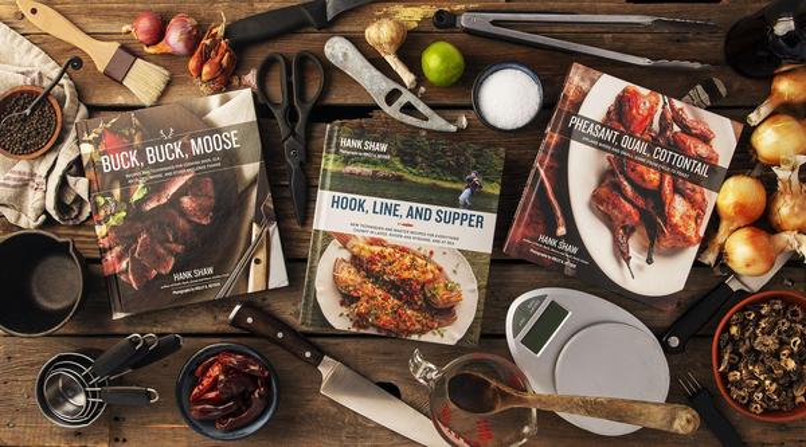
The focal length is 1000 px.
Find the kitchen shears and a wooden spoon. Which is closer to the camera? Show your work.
Kitchen shears: at (293, 116), depth ≈ 119.8 cm
Wooden spoon: at (593, 407), depth ≈ 102.2 cm
Comparison: 102.2 < 119.8
Closer: wooden spoon
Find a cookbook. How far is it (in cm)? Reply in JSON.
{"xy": [622, 185], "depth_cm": 118.2}
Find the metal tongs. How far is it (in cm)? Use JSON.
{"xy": [544, 42], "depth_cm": 117.4}
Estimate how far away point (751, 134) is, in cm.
118.7
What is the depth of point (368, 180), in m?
1.181
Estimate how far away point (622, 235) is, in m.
1.181
